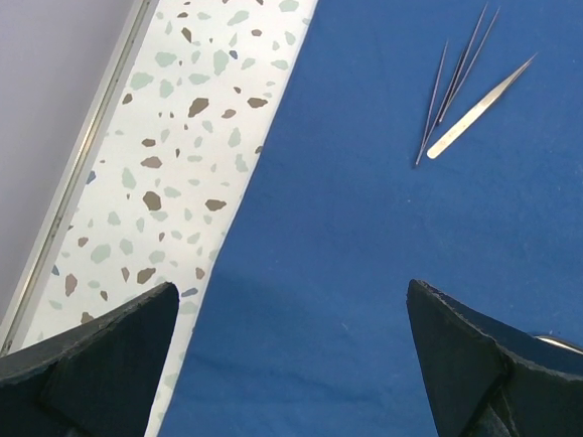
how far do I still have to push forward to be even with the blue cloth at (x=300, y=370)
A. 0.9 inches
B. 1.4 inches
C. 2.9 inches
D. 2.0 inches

D. 2.0 inches

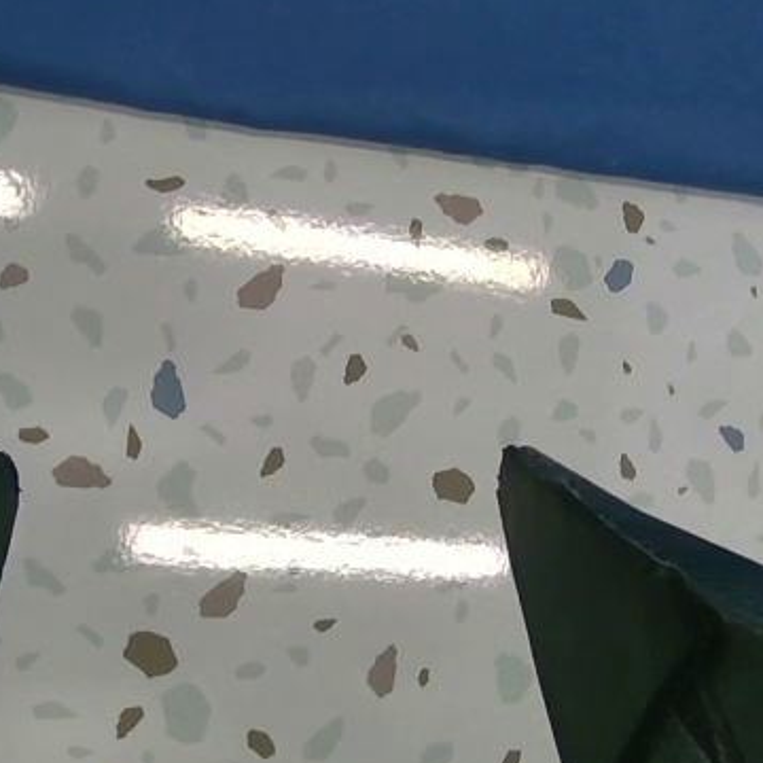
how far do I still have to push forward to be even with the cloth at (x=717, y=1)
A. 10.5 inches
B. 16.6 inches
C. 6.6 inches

A. 10.5 inches

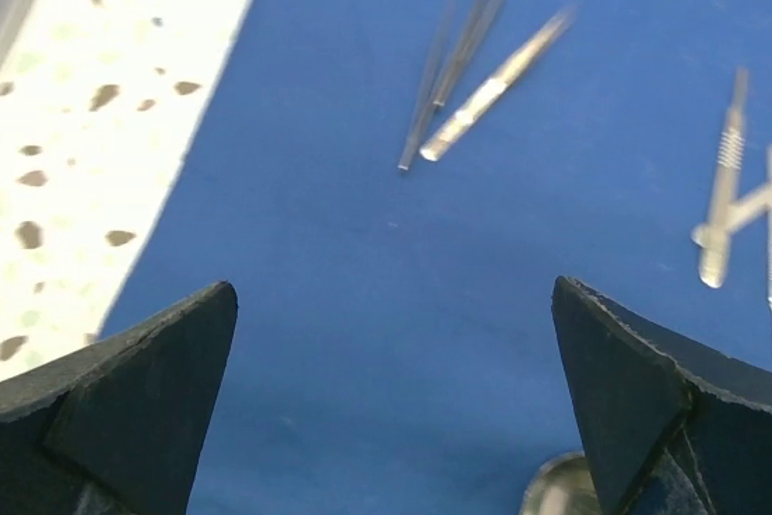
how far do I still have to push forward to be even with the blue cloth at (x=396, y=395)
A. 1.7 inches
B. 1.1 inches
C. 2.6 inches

A. 1.7 inches

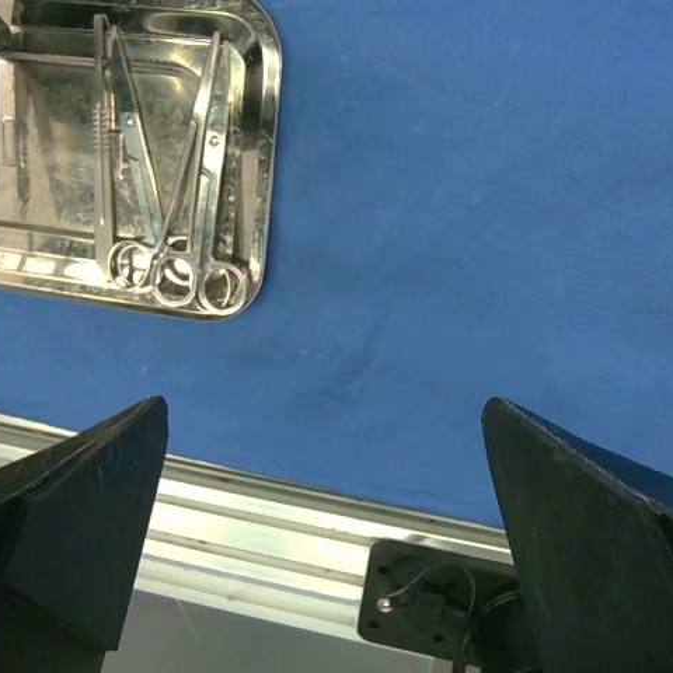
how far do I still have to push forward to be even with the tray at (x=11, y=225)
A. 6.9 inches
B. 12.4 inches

A. 6.9 inches

